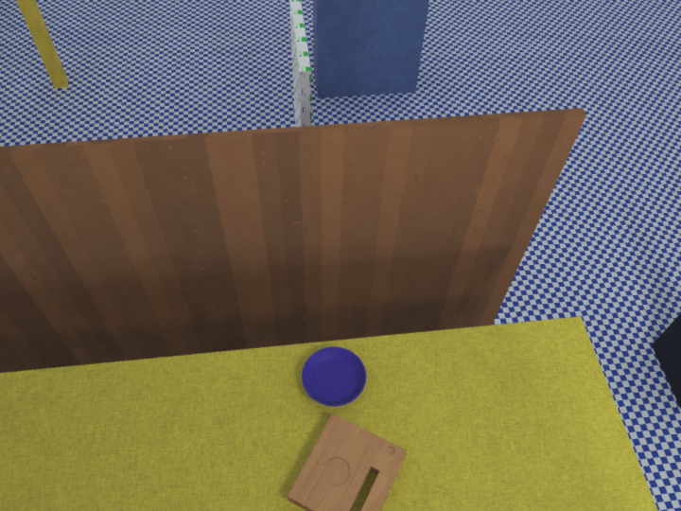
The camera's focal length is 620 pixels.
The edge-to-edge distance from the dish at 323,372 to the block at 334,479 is 13 millimetres.
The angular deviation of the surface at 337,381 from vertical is 90°.
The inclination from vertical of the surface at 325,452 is 90°.
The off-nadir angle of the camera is 36°.
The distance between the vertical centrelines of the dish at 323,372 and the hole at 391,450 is 161 millimetres.
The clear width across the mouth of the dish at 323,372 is 108 millimetres.
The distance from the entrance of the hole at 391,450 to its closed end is 4 millimetres.
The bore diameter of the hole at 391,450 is 14 millimetres.
